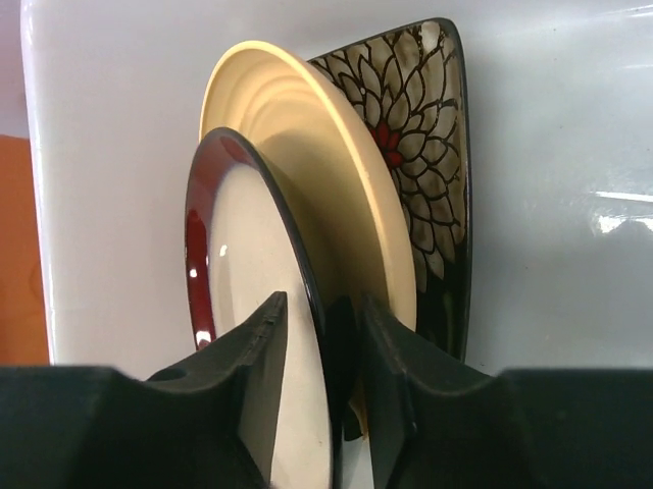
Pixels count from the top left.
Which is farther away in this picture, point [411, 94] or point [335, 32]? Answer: Point [335, 32].
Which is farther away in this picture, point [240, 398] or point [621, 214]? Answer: Point [621, 214].
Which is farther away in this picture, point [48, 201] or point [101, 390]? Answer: Point [48, 201].
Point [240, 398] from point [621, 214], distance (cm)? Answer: 14.4 centimeters.
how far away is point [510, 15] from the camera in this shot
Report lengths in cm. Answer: 15.6 centimeters.
